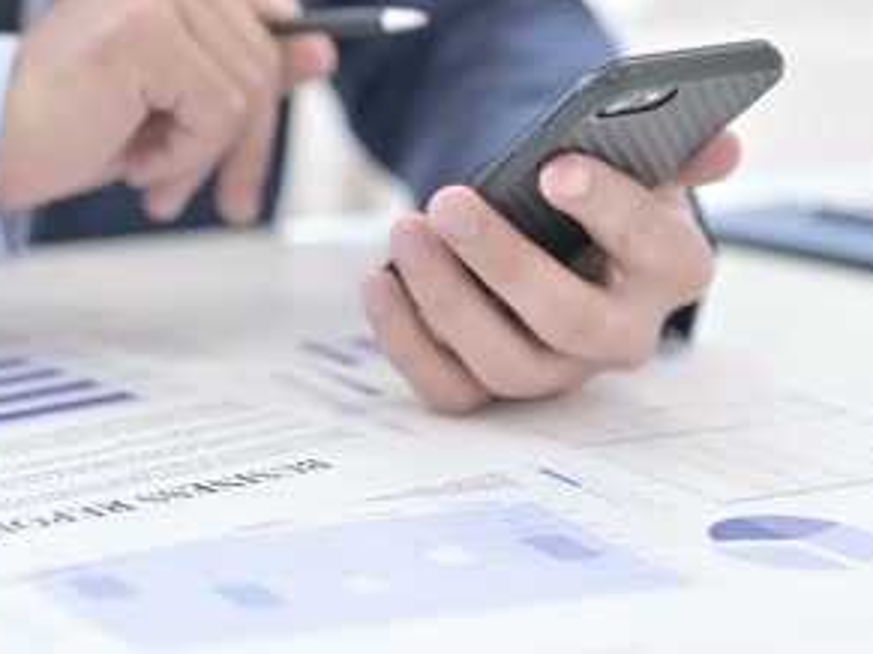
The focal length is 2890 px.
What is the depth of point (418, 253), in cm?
104.9
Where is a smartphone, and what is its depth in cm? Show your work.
Position in the image: (628, 127)
Edges: (493, 205), (772, 46)
Span in the image = sqrt((772 - 493)**2 + (205 - 46)**2) = 321 px
True span ~ 11.2 cm
Distance = focal length * true span / span in the image = 2890 * 11.2 / 321 = 100.8 cm
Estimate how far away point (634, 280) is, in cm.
106.7
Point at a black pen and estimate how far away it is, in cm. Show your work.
Position in the image: (352, 22)
Edges: (268, 28), (430, 19)
Span in the image = sqrt((430 - 268)**2 + (28 - 19)**2) = 162 px
True span ~ 6.6 cm
Distance = focal length * true span / span in the image = 2890 * 6.6 / 162 = 117.7 cm
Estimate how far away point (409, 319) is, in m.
1.063
